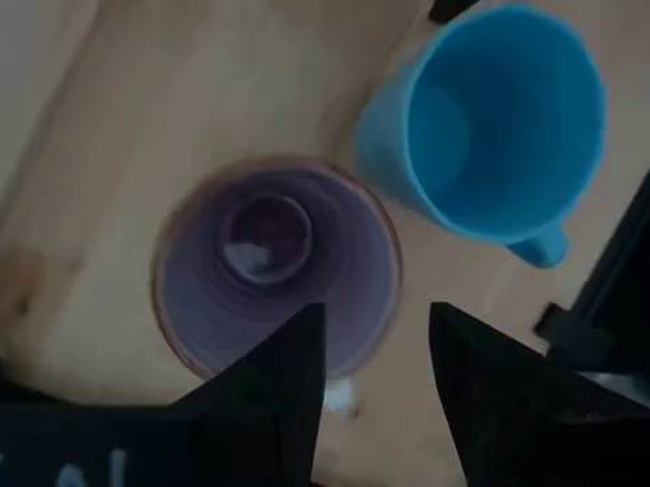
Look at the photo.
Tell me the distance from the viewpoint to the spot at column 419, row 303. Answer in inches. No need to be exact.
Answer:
11 in from the camera.
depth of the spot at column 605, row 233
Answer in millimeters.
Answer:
About 308 mm.
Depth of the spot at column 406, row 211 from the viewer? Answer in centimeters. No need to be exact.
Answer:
Depth: 27 cm.
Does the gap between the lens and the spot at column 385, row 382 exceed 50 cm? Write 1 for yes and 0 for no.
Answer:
0
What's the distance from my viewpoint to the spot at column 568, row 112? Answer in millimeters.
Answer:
Depth: 176 mm.
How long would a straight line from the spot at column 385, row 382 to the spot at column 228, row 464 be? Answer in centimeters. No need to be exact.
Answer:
Around 26 cm.
